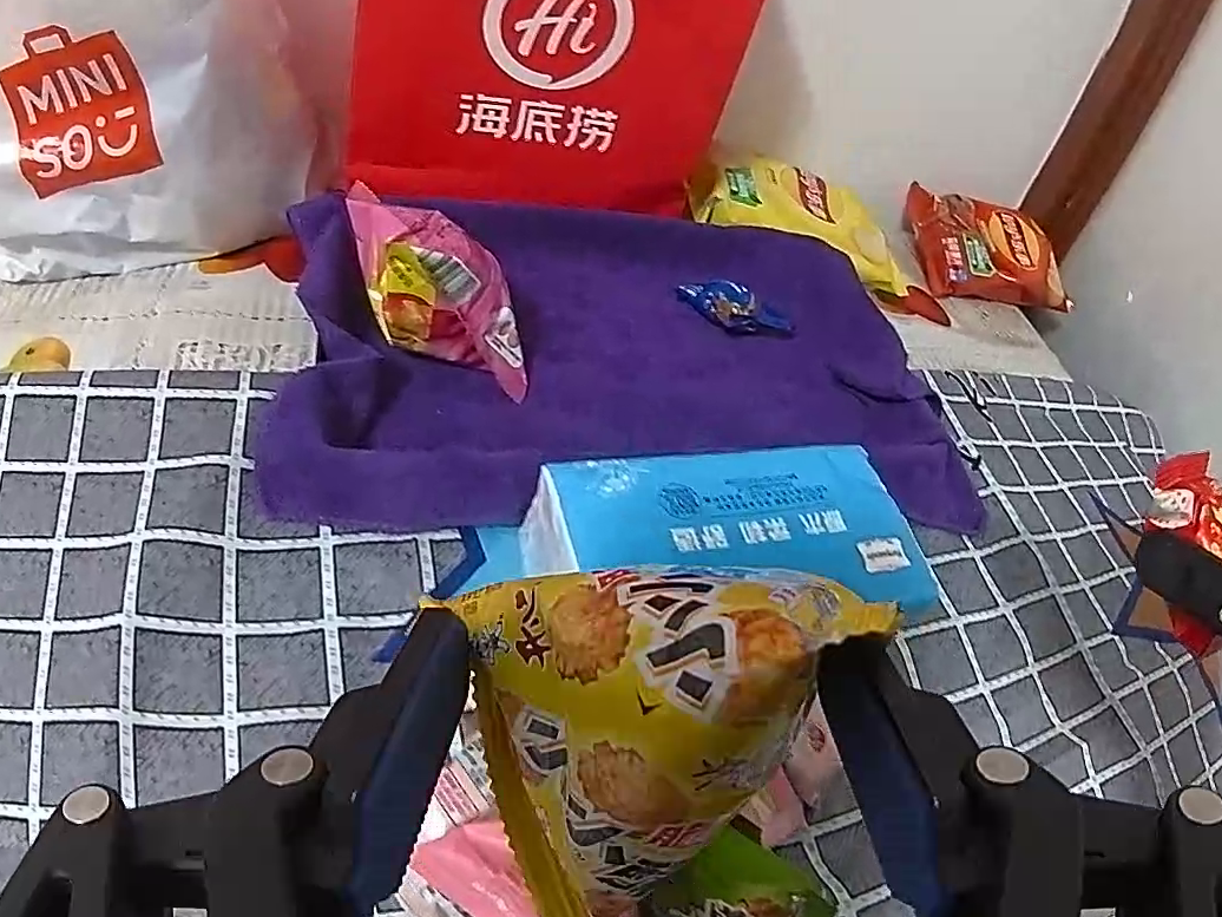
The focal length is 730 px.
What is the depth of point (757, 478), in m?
0.293
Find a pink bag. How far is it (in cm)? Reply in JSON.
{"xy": [432, 281], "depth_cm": 31.1}
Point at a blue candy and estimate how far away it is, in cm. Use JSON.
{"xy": [733, 307], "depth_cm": 44.2}
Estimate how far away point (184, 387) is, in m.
0.296
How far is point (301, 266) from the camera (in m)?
0.395
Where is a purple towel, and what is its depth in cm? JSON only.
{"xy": [609, 352], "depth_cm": 40.7}
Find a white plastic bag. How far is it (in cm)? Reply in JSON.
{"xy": [90, 33], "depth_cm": 23.0}
